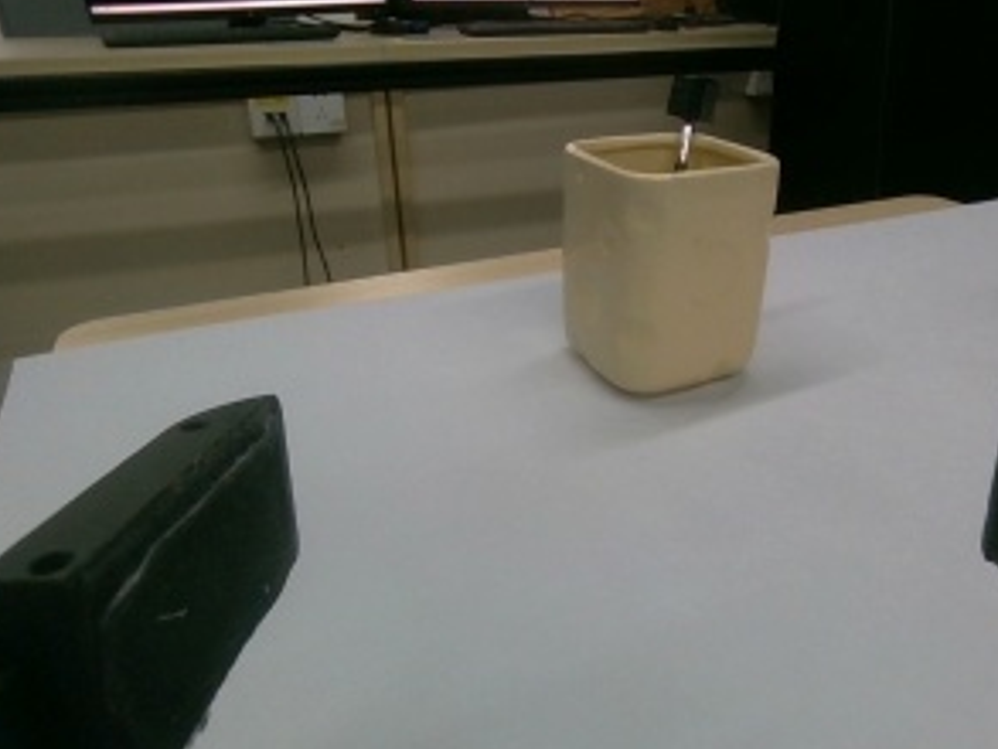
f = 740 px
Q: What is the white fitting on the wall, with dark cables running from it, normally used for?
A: Supplying electrical power or a cable connection
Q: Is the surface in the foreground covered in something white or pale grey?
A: Yes, it is
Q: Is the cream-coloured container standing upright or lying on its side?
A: Standing upright
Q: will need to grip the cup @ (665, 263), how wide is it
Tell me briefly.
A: To fit around the cup @ (665, 263), the fingers should spread 9.7 centimeters.
